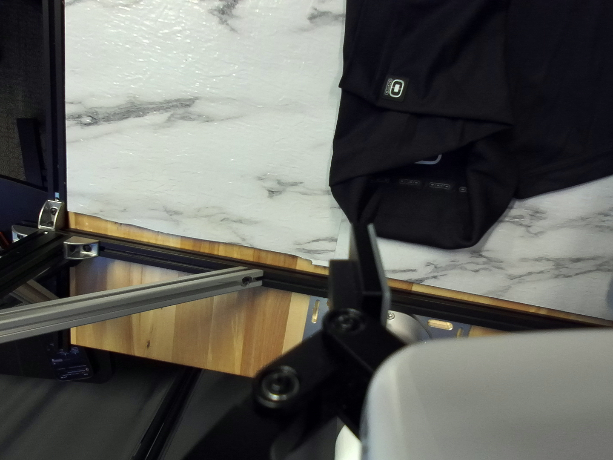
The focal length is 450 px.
For my depth test, please say which of the spot at pixel 430,82 and the spot at pixel 551,310 is the farther object. Reply in plain English.
=> The spot at pixel 551,310 is further.
Is the camera closer to the spot at pixel 373,398 than to the spot at pixel 546,126?
=> Yes.
Depth estimate for the spot at pixel 181,146, please. Reply in plain English.
=> Roughly 18.6 in.
What's the length of the vector from the spot at pixel 181,146 to the spot at pixel 183,233? Reply in plain English.
=> roughly 3.8 in
How far is the spot at pixel 373,398 from the spot at pixel 551,310? Reply in plain English.
=> Just about 19.7 in.
depth of the spot at pixel 183,233
Reply in plain English.
=> Somewhere near 19.9 in.
Work out how far the spot at pixel 426,435 is from the camera's viewpoint. Reply in plain English.
=> I'd estimate 2.6 in.
Could you tell me how far apart the spot at pixel 430,82 and the spot at pixel 546,126 really are? Reply in plain English.
=> My estimate is 5.0 in.
